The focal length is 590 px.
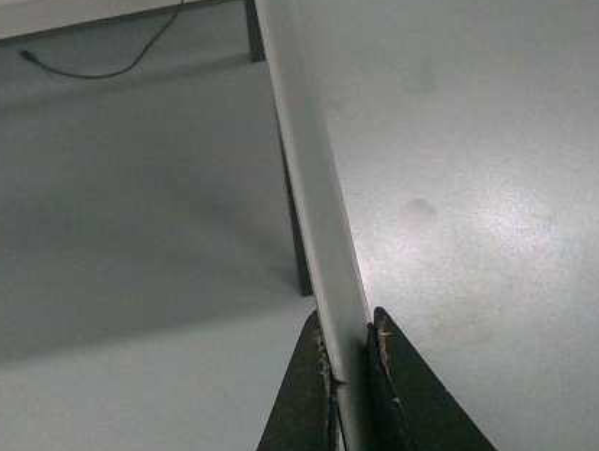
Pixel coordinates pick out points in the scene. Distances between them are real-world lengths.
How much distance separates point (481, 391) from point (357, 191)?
1.66 inches

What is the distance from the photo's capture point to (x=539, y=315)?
0.10 metres

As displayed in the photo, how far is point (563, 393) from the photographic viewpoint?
0.10 meters

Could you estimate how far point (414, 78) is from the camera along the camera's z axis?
0.12 m

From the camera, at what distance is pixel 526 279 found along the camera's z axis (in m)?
0.11

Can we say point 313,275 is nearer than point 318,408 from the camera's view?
No

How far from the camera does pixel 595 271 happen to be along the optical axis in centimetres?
10.7

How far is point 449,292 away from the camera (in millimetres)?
106

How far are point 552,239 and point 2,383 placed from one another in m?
1.06

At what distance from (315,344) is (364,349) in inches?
0.47

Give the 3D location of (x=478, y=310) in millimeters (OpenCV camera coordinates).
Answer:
(32, 15, 105)

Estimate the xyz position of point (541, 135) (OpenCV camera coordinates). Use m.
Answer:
(0.048, -0.018, 0.117)

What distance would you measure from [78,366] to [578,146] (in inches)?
39.48

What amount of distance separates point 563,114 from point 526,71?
1.2cm

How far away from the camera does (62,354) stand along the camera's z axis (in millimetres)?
996

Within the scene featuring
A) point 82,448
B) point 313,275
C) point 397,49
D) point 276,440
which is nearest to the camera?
point 276,440

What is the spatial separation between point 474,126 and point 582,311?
0.134 feet

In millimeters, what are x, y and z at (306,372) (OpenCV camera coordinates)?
(1, 20, 81)

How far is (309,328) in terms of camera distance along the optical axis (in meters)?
0.09

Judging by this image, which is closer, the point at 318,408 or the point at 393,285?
the point at 318,408

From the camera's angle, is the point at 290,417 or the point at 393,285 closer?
the point at 290,417

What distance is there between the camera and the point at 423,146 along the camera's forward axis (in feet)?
0.38

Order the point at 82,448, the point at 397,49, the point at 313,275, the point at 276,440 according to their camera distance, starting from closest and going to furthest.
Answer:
the point at 276,440 → the point at 313,275 → the point at 397,49 → the point at 82,448
